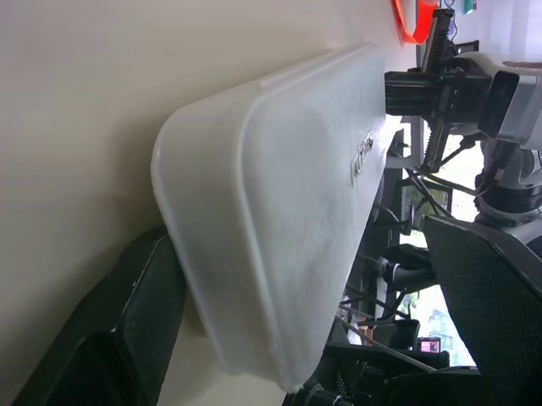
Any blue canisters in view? nope
please estimate depth for the box seen at (279, 212) About 7.4 centimetres.
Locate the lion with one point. I'd need a view that shows the lion, and this one doesn't.
Given 11 centimetres, is the surface at (494, 317) nearer the camera than that? yep
